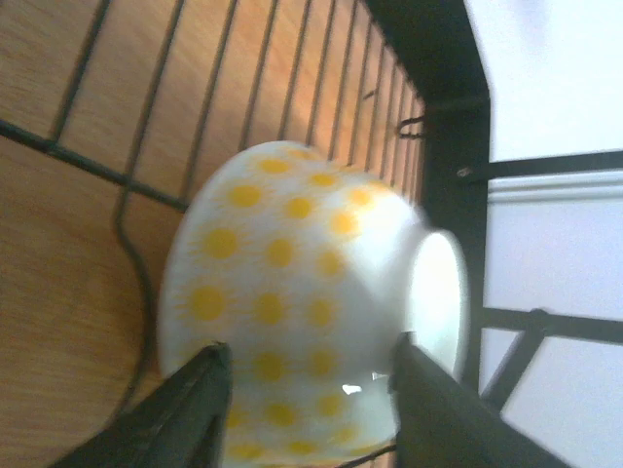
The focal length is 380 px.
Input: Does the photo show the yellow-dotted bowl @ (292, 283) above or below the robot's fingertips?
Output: The yellow-dotted bowl @ (292, 283) appears above the robot's fingertips in the photo.
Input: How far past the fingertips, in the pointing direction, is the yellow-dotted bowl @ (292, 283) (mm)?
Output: About 11mm along the axis.
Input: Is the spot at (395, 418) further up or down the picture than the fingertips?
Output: The spot at (395, 418) is further down in the picture.
